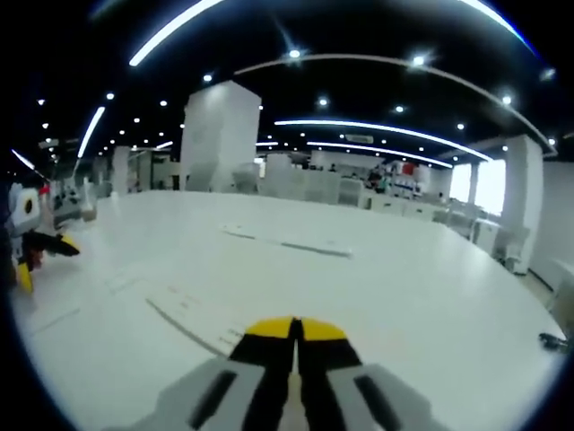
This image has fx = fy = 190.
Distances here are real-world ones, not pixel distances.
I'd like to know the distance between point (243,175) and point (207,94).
~172.0 cm.
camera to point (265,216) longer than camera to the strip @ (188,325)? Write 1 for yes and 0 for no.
1
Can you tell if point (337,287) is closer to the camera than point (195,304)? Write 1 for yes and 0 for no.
0
